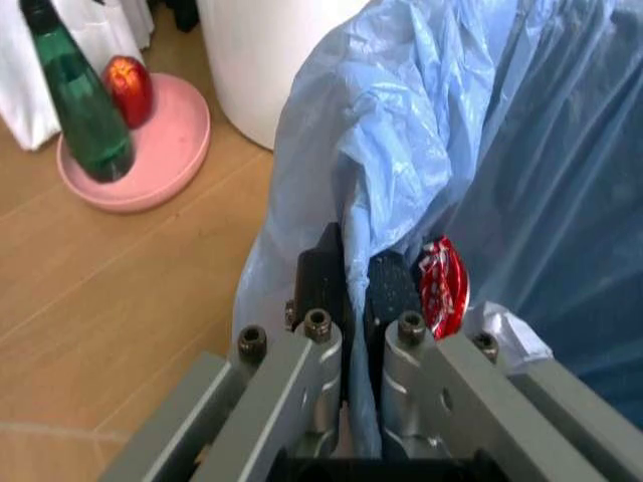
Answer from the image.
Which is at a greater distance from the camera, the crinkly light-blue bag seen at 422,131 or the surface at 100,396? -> Ranking the crinkly light-blue bag seen at 422,131 and the surface at 100,396 by depth, the farther comes out as the surface at 100,396.
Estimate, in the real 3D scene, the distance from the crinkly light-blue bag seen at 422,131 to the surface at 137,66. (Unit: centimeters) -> Measured in 3D, the distance from the crinkly light-blue bag seen at 422,131 to the surface at 137,66 is 48.6 centimeters.
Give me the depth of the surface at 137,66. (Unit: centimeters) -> The surface at 137,66 appears at a camera distance of 47.0 centimeters.
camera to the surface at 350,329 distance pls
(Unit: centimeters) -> Along the camera's viewing axis, the surface at 350,329 is 10.1 centimeters out.
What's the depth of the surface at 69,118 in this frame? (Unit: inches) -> The z-distance from the camera to the surface at 69,118 is 15.9 inches.
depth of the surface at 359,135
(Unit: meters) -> In this image, the depth of the surface at 359,135 is roughly 0.115 meters.
